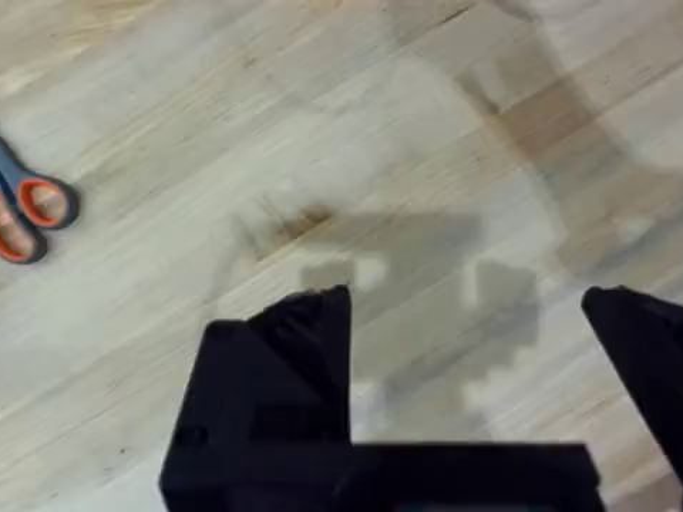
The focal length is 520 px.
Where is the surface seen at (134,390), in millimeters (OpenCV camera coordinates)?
(-172, 112, 433)

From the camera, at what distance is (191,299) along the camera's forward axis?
1.423 ft

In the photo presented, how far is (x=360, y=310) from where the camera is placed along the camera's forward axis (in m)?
0.429

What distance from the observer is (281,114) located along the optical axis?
43.6cm

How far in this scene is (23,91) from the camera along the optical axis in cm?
44.2

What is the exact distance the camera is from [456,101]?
0.433 metres

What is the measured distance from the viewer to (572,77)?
1.416 ft

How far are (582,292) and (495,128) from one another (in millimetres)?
154

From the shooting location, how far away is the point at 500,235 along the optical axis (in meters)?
0.429

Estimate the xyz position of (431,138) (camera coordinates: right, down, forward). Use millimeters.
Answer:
(76, -98, 433)

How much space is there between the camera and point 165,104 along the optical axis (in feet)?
1.440

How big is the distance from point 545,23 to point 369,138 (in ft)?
0.580

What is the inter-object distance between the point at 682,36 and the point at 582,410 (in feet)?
1.061

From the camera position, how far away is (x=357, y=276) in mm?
431

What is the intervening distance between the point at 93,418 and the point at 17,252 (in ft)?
0.498

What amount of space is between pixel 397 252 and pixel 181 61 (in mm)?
242

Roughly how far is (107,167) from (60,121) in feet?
0.182

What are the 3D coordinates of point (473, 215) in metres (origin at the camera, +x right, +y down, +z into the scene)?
(0.110, -0.034, 0.430)
